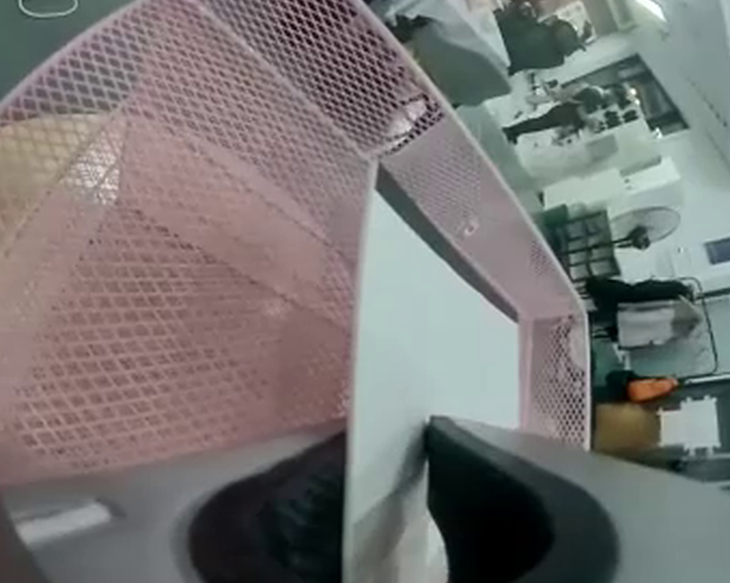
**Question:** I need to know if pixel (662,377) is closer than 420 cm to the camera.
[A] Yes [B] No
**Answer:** A

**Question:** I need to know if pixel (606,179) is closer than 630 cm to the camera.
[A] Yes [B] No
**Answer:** A

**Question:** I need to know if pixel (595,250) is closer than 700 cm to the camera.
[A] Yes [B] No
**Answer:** A

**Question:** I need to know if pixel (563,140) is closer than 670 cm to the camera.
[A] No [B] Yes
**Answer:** B

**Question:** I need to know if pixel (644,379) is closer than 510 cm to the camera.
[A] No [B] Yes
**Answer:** B

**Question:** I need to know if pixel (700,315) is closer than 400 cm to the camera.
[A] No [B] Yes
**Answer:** B

